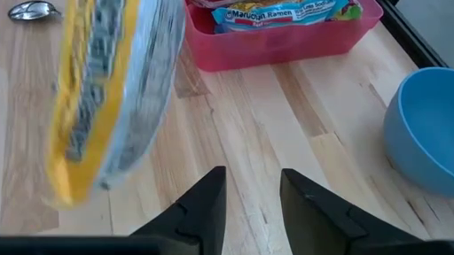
**Tapping the small teal container at (447, 121) on its left edge sends it which way, away from the centre or toward the centre of the image?**
Away from the centre

**To blur out the small teal container at (447, 121) for privacy, which half of the image can stay sharp, left or right?**
Left

